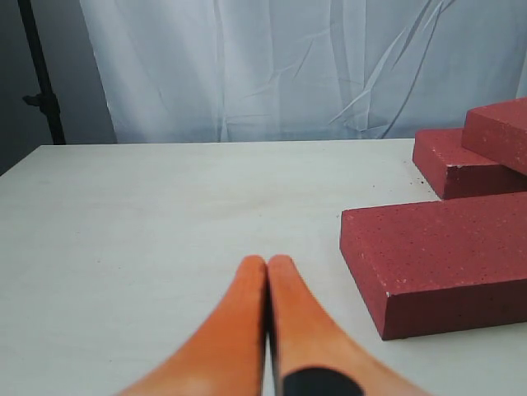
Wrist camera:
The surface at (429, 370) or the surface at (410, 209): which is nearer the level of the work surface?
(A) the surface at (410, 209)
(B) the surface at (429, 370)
(B)

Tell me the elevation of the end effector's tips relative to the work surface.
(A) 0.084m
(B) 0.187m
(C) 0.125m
(B)

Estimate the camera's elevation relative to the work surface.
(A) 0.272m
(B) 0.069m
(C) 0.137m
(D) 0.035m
(A)

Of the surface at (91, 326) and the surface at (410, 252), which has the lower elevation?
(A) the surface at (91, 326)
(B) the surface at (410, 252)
(A)

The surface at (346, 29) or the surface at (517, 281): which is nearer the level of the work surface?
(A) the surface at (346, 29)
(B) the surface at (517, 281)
(B)

